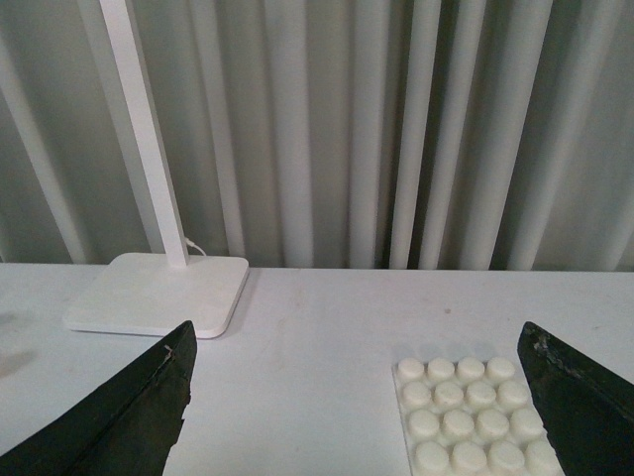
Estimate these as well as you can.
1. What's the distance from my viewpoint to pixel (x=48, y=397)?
Roughly 15.8 inches.
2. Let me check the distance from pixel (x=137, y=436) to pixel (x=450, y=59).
Roughly 20.2 inches in a straight line.
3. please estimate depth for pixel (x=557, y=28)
18.1 inches from the camera.
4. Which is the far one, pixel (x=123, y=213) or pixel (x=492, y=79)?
It would be pixel (x=123, y=213).
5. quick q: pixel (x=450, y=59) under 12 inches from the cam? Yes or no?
no
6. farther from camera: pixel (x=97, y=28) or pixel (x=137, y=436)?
That would be pixel (x=97, y=28).
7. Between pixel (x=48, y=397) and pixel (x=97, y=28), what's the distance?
It comes to 17.0 inches.
